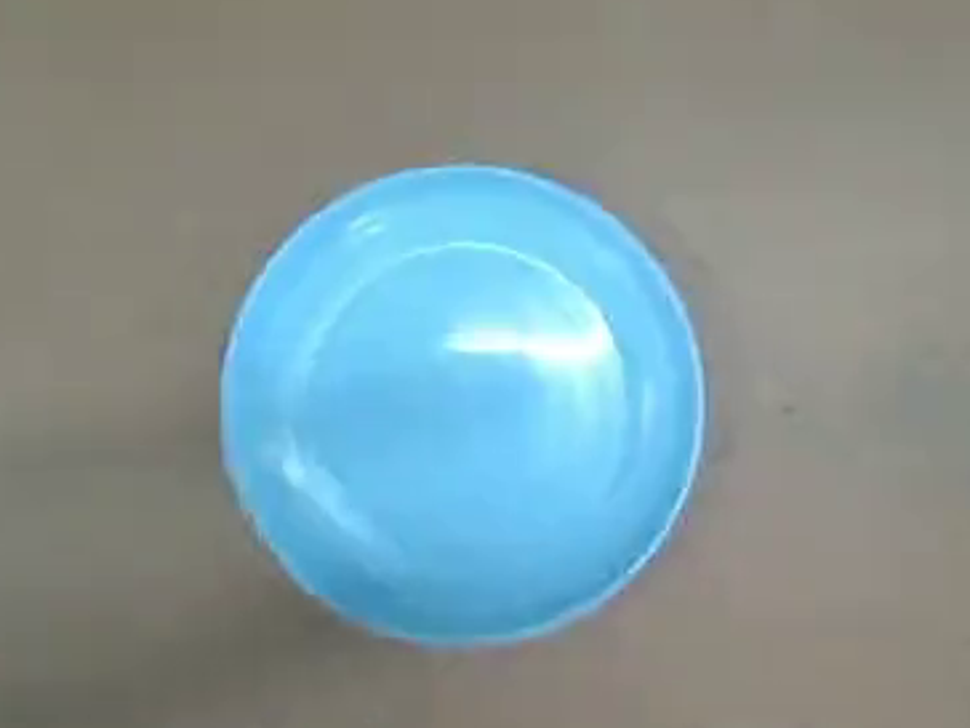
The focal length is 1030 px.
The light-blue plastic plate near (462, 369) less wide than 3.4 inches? no
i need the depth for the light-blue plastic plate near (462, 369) about 17.0 inches
